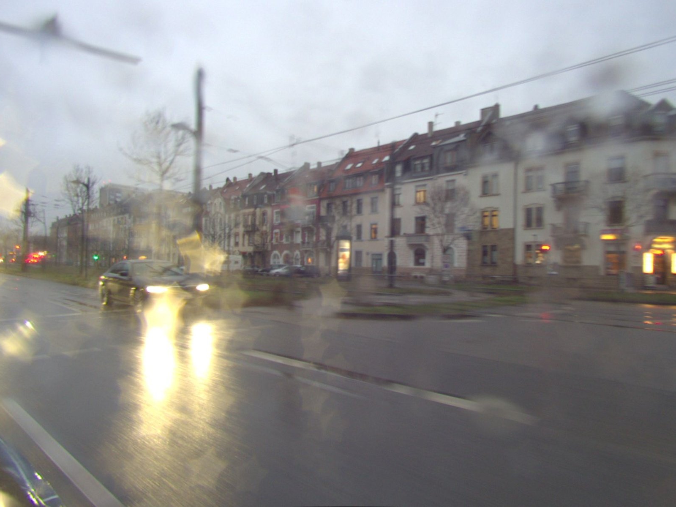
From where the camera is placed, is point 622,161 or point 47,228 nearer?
point 622,161

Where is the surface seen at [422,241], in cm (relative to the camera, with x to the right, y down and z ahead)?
(927, -129, 4605)

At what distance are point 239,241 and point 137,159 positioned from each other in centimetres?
5722

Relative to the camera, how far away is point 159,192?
19495 mm

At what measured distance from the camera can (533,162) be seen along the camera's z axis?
38546 mm

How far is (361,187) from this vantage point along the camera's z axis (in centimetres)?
5391

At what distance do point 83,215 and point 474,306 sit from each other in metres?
27.8

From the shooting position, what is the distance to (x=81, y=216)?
29427mm

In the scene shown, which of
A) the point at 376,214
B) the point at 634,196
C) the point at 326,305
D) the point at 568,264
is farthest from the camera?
the point at 376,214

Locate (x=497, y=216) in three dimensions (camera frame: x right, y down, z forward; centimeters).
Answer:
(1559, -347, 4066)

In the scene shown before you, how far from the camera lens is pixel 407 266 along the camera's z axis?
4858 cm

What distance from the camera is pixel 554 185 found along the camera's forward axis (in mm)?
37069

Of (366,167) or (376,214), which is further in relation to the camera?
(366,167)

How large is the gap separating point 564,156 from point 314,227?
32.6 metres

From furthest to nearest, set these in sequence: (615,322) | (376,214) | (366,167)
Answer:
(366,167), (376,214), (615,322)

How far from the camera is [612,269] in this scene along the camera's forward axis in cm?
3382

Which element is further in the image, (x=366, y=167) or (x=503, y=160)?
(x=366, y=167)

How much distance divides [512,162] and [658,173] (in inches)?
451

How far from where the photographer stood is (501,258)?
1581 inches

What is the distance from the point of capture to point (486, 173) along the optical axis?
137 ft

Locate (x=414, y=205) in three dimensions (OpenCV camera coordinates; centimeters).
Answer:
(882, -532, 4813)

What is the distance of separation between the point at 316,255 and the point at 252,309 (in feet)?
158

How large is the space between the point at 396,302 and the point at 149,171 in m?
12.7
